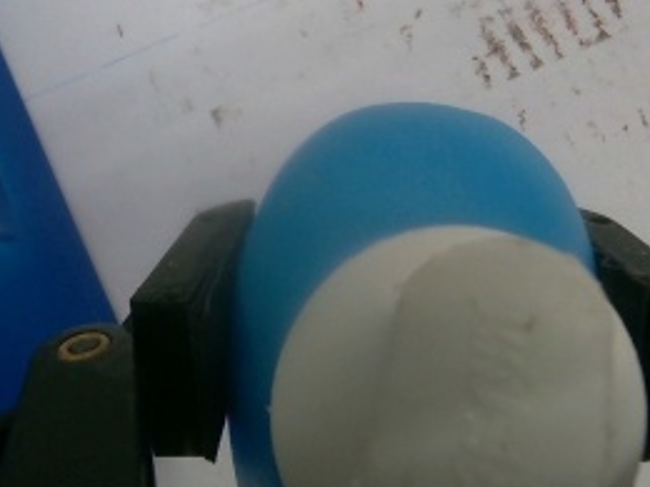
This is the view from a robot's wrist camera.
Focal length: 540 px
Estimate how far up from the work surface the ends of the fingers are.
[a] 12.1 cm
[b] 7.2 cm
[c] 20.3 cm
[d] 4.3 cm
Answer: a
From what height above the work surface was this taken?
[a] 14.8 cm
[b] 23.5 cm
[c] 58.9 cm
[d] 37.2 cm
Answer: b
